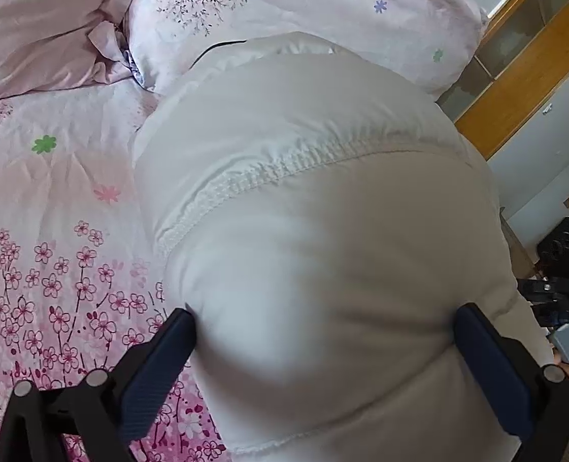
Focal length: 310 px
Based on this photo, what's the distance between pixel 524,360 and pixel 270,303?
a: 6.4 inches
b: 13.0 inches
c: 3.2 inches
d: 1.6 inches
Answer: c
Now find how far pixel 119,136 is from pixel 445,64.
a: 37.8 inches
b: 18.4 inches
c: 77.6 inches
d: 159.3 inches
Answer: b
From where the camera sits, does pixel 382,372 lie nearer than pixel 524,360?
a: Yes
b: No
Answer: b
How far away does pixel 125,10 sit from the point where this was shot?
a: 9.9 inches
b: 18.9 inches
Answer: a
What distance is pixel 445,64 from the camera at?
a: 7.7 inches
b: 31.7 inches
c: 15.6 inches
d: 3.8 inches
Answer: c
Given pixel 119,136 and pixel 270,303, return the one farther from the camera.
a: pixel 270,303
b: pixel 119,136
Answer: b
